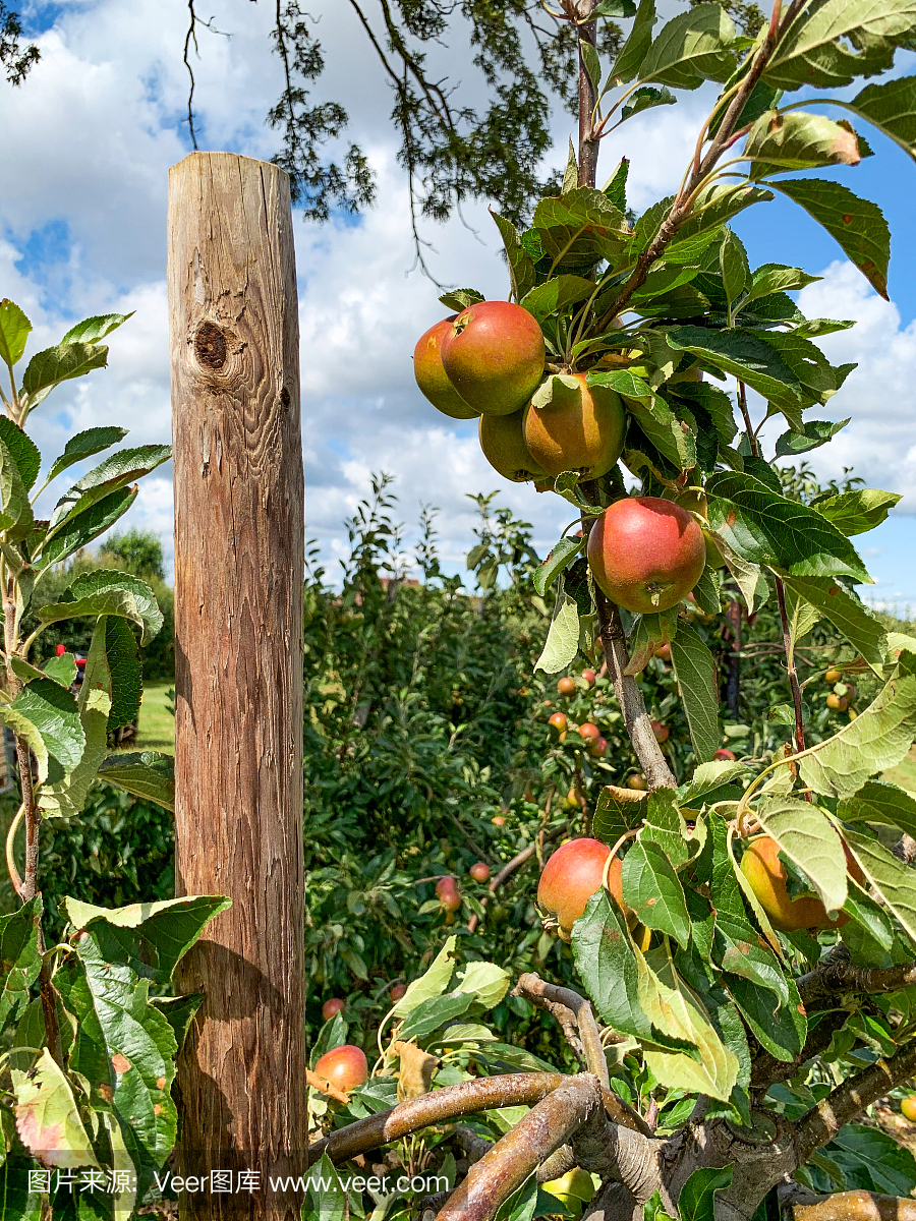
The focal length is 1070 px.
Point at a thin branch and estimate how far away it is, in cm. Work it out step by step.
Location: (436, 1111)
Edges: (309, 1150), (568, 1077)
Apparent size = √((568 − 309)² + (1150 − 1077)²) = 269 px
True size ≈ 17.7 cm
Distance from the camera = focal length × true size / apparent size = 1070 × 17.7 / 269 = 70.4 cm
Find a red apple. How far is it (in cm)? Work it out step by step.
Location: (646, 554)
Edges: (609, 507), (682, 597)
Apparent size = √((682 − 609)² + (597 − 507)²) = 116 px
True size ≈ 6.8 cm
Distance from the camera = focal length × true size / apparent size = 1070 × 6.8 / 116 = 62.7 cm
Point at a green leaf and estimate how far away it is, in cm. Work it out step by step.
Location: (121, 1052)
Edges: (84, 933), (158, 1167)
Apparent size = √((158 − 84)² + (1167 − 933)²) = 245 px
True size ≈ 13.4 cm
Distance from the camera = focal length × true size / apparent size = 1070 × 13.4 / 245 = 58.5 cm
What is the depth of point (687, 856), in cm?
58.4
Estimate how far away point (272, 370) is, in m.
0.696
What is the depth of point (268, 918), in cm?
68.2
